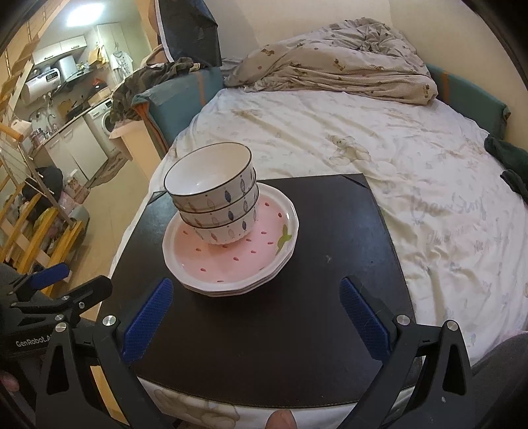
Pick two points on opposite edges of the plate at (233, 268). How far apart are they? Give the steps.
Real size: about 18.4 cm
Opposite edges: (168, 268), (298, 221)
Size in the image = sqrt((298 - 168)^2 + (268 - 221)^2) = 138 px
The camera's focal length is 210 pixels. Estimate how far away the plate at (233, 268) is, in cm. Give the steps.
Distance = focal length * real size / size in the image = 210 * 18.4 / 138 = 28.0 cm
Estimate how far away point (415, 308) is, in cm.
18.3
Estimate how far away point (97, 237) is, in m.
1.162
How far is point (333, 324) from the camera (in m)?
0.206
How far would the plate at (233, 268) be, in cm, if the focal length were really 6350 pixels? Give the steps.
Distance = focal length * real size / size in the image = 6350 * 18.4 / 138 = 846.7 cm
